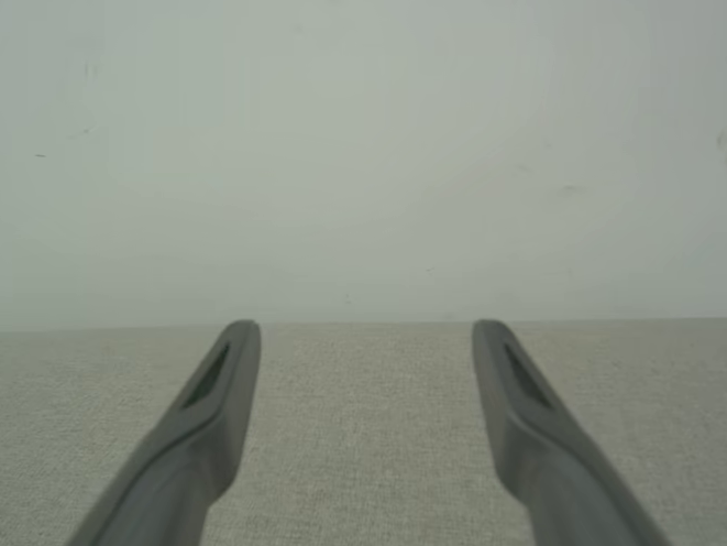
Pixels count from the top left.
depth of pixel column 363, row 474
292 mm

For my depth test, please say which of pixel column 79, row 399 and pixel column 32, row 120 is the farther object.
pixel column 32, row 120

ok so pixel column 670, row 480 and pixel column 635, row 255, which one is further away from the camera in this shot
pixel column 635, row 255

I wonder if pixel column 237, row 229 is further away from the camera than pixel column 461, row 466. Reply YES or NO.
YES

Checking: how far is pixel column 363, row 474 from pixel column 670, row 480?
160 mm

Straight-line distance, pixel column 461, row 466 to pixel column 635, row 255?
441 mm

